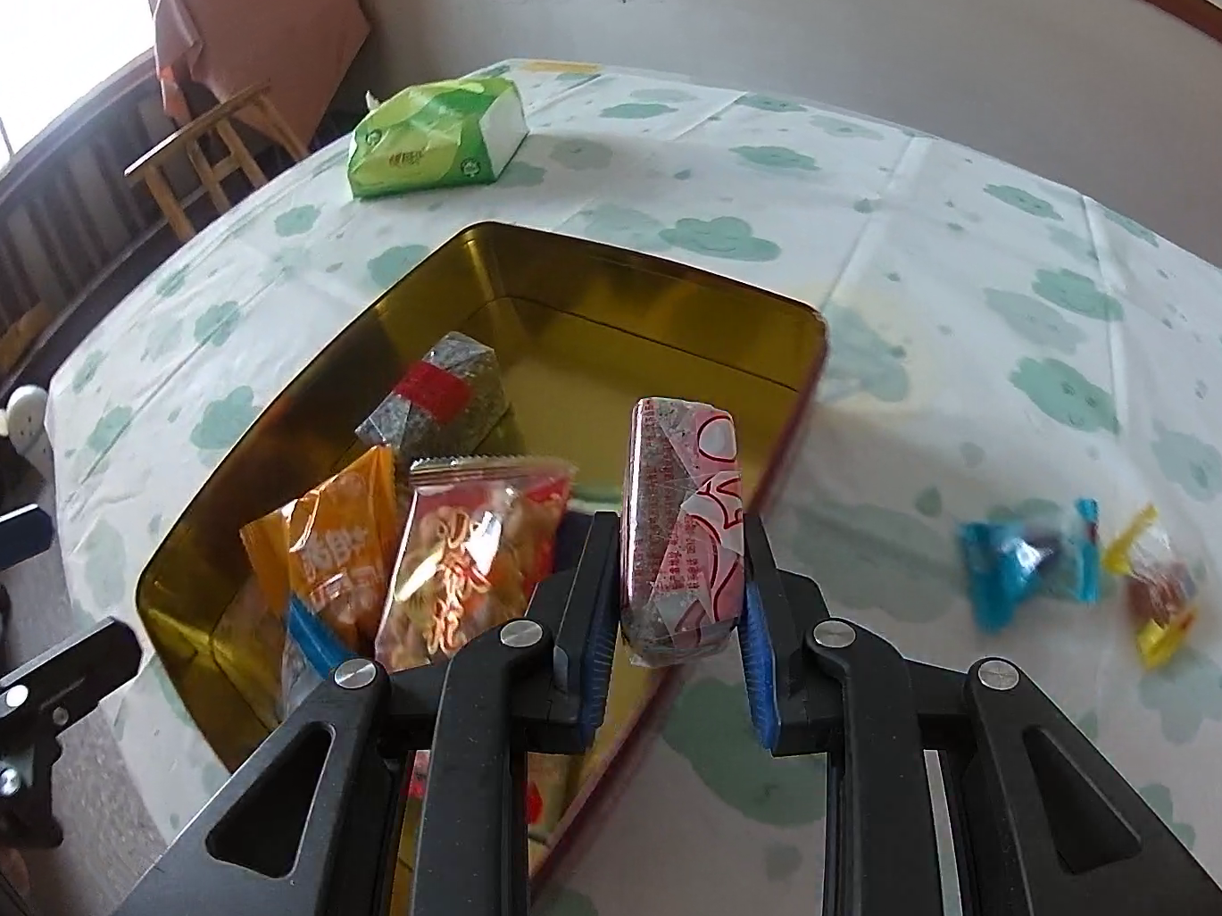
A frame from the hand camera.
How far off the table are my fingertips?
I'd estimate 0.058m.
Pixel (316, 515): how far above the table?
Its height is 0.049m.
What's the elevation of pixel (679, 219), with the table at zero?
Its height is 0.000m.
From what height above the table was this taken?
The camera is at 0.180m.
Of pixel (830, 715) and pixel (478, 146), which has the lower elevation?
Pixel (478, 146) is lower.
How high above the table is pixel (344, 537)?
It's 0.047m up.
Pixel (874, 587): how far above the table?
Its height is 0.000m.
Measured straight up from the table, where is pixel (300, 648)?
Its height is 0.035m.
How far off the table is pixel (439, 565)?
It's 0.051m up.
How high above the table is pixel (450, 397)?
It's 0.035m up.
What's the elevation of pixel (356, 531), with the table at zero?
Its height is 0.046m.
